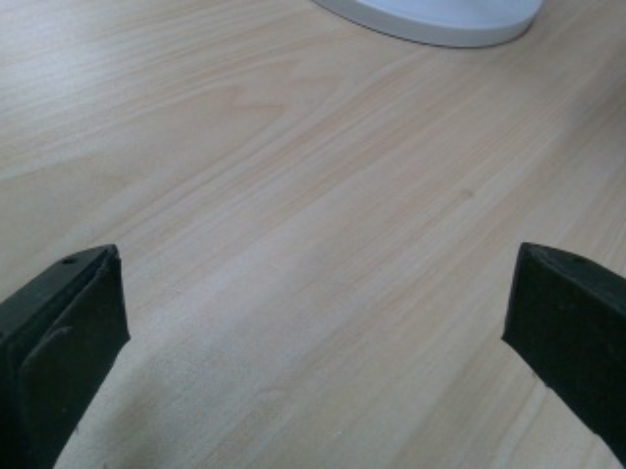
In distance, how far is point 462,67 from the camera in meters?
0.258

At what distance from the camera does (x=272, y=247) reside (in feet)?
0.525

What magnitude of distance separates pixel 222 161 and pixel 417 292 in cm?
9.5

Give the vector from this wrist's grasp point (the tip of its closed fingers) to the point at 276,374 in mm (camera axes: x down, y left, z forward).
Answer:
(37, 11, 22)

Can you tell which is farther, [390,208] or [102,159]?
[390,208]

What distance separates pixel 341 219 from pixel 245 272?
0.155 feet

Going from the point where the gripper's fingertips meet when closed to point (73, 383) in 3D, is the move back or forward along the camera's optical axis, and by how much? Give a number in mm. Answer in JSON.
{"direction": "back", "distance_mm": 44}

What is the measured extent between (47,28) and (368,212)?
0.576 feet

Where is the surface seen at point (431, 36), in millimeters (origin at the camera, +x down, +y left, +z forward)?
(-117, -69, 257)

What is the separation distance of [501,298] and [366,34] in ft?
0.552

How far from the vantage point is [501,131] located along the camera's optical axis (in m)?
0.233

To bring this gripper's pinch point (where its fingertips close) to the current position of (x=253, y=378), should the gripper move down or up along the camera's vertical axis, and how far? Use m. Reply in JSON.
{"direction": "down", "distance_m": 0.038}

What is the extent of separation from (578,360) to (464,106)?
0.194m

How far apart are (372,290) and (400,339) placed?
0.020m

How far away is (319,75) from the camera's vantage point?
0.222 metres

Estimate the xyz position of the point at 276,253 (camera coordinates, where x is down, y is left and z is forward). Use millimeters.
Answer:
(7, 14, 159)

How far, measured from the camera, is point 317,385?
13.7cm

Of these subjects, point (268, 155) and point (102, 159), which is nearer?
point (102, 159)

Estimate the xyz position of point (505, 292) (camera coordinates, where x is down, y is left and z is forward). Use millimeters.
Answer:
(23, -76, 177)

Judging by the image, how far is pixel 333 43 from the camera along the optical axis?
9.41 inches

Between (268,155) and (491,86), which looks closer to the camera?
(268,155)

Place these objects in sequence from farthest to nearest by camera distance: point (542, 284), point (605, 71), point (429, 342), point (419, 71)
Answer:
point (605, 71)
point (419, 71)
point (429, 342)
point (542, 284)

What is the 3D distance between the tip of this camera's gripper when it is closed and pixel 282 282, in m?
0.042

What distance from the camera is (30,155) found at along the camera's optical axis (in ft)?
0.505

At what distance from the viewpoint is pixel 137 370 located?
125 mm

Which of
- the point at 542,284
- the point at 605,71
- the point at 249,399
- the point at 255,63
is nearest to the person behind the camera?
the point at 542,284

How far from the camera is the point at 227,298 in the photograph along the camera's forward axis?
0.145 meters
